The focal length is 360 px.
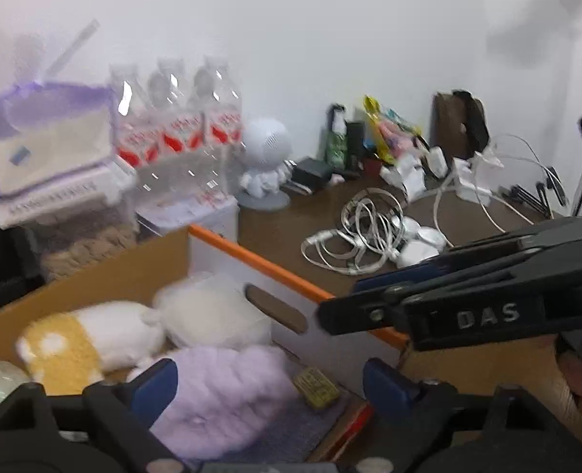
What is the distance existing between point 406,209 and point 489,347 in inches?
12.11

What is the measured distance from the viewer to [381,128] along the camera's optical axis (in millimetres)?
696

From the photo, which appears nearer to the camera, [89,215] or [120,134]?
[89,215]

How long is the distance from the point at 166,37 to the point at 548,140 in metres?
1.452

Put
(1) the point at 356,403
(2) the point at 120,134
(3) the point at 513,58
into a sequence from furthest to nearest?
(3) the point at 513,58 → (2) the point at 120,134 → (1) the point at 356,403

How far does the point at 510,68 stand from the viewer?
116.3 centimetres

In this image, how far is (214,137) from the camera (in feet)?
1.457

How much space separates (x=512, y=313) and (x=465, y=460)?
0.063m

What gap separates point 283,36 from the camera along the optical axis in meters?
0.510

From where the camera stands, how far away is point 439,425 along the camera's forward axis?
7.0 centimetres

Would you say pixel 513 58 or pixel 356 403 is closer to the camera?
pixel 356 403

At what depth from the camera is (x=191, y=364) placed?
20.6 centimetres

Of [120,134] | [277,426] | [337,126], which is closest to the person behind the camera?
[277,426]

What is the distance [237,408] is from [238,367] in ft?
0.084

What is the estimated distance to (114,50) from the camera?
33.7 cm

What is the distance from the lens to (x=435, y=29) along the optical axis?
33.32 inches

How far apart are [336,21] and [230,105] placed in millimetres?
305

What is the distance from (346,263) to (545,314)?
0.323m

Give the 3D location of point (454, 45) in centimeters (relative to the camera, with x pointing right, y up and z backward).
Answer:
(53.8, 63.6, -97.2)

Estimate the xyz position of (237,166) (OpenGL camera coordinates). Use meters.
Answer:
(-0.076, 0.101, -0.508)

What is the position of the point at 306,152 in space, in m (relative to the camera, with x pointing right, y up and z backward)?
(0.030, 0.156, -0.655)

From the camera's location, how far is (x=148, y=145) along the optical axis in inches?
14.92

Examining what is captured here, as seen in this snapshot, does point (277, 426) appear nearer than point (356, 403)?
Yes
